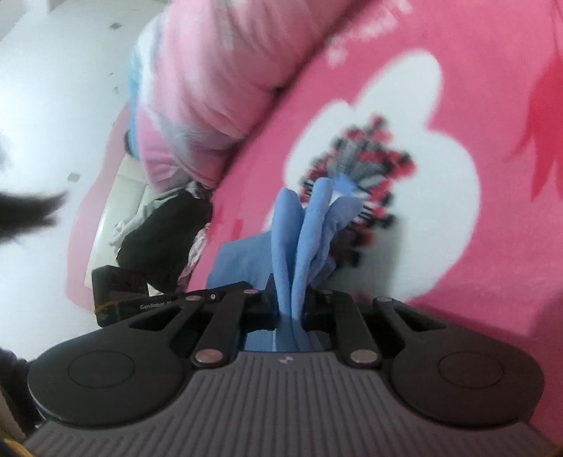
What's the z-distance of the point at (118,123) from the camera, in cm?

~143.5 cm

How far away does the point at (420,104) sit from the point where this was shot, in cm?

~16.7 cm

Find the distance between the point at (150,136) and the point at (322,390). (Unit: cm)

~61.9 cm

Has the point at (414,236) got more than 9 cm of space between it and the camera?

yes

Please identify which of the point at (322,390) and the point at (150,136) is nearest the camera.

the point at (322,390)

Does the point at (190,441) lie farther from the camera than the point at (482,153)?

no

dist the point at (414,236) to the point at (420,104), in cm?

~10.5 cm

